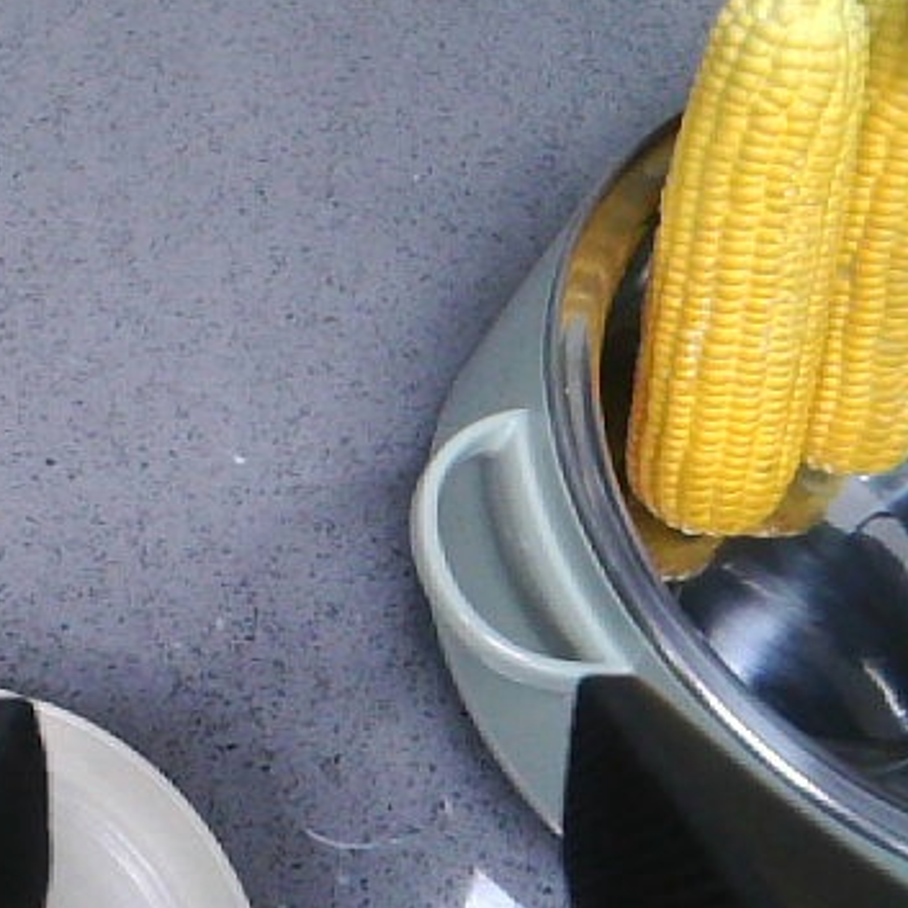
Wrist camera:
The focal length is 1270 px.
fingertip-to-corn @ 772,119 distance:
24.1 centimetres
